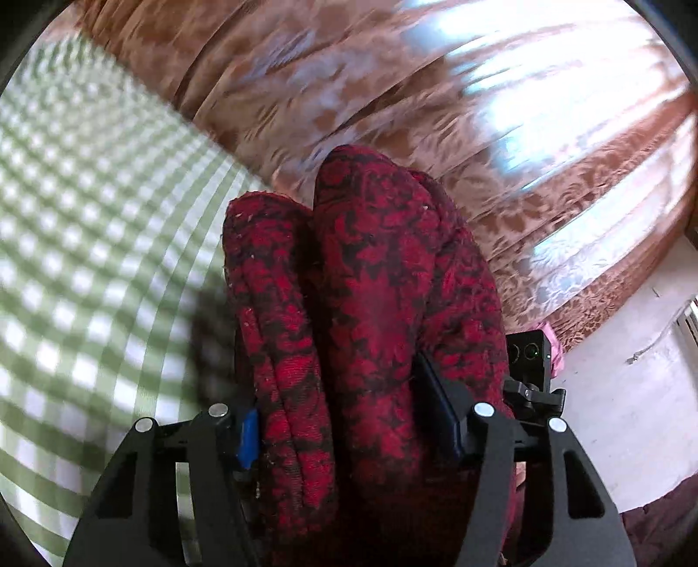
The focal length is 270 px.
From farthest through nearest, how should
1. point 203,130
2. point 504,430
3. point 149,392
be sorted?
point 203,130 > point 149,392 > point 504,430

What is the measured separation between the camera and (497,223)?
518 millimetres

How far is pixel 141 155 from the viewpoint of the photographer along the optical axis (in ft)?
0.62

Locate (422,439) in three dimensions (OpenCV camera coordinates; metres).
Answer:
(0.026, 0.051, 0.080)

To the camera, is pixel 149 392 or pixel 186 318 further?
pixel 186 318

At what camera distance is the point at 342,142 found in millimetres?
385

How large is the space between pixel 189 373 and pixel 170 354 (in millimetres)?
18

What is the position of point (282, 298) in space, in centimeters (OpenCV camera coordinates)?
(-2.1, 0.2, 8.5)

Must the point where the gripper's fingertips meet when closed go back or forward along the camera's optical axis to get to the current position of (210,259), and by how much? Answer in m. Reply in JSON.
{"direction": "forward", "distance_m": 0.087}

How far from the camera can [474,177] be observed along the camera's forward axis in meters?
0.46

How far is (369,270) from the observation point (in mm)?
88

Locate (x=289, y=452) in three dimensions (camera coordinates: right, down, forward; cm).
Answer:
(-1.8, 4.9, 7.0)

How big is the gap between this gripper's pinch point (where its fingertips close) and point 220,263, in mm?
164

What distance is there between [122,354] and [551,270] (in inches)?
37.71

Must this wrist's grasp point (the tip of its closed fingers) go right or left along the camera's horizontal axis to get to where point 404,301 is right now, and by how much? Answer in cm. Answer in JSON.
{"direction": "right", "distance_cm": 2.0}

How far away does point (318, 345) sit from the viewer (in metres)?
0.09

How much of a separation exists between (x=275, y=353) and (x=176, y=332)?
0.391 ft

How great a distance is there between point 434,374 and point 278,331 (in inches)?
2.18

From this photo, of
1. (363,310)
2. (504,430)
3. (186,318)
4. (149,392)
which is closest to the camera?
(504,430)

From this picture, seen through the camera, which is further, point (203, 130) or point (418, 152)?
point (418, 152)

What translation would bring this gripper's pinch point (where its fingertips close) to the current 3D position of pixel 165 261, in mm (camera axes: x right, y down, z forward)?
(-141, -59, 40)

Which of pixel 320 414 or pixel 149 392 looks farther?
pixel 149 392

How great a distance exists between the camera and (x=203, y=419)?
0.07m

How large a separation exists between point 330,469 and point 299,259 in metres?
0.07

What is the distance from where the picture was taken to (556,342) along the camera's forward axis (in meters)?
0.81

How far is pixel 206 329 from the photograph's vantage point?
177 millimetres
